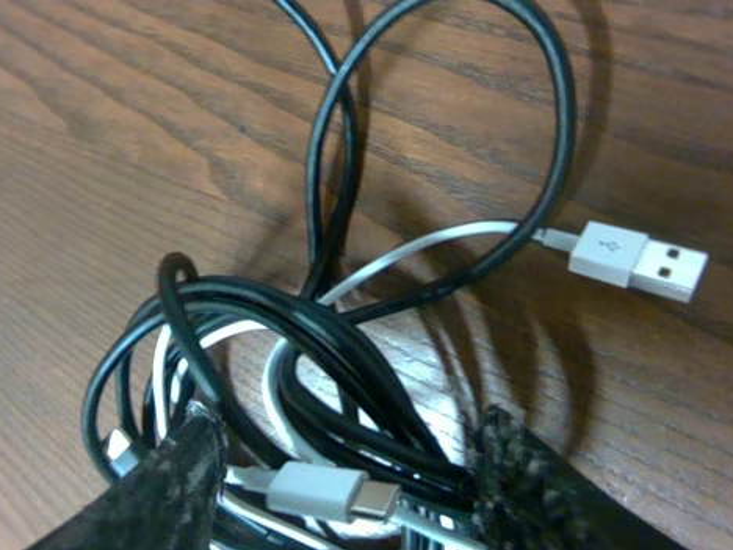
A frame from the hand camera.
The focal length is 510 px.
(1) How far is the white plug seen at (617,257) from me, looking through this camera? Roughly is fine.
Solution: That's 5 inches.
